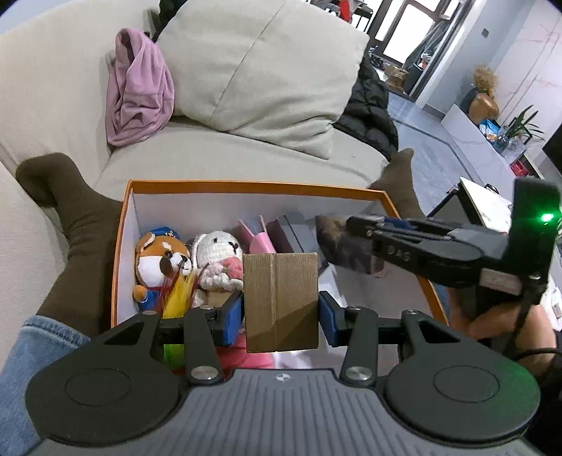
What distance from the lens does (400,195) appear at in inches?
18.77

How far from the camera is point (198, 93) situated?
39.6 cm

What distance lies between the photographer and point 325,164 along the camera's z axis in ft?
1.573

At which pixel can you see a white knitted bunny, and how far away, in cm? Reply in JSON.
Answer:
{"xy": [220, 256], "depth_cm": 25.3}

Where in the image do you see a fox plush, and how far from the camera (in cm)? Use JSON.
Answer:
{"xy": [163, 260], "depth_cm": 23.2}

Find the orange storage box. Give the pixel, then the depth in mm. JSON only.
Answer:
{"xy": [253, 188], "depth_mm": 260}

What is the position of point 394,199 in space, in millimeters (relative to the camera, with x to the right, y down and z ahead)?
(216, -72, 475)

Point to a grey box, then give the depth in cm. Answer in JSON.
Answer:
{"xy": [292, 232], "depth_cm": 28.3}

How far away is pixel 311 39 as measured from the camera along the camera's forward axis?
0.432 meters

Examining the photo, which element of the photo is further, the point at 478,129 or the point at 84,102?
the point at 478,129

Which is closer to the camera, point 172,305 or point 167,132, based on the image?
point 172,305

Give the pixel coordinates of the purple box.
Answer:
(346, 247)

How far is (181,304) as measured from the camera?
18.0cm

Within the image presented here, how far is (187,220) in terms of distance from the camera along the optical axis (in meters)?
0.269

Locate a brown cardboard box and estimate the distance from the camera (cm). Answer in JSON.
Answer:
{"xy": [280, 302], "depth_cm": 12.2}

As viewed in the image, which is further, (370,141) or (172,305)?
(370,141)

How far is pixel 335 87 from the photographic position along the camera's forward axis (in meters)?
0.465

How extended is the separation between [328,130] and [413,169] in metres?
1.246

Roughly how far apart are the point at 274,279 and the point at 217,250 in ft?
0.490

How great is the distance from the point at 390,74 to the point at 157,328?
324.5 centimetres

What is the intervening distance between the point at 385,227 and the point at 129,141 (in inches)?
16.85

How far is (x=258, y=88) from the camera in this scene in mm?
413

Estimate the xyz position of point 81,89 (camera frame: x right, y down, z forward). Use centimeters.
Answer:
(-31.8, -23.2, 27.2)
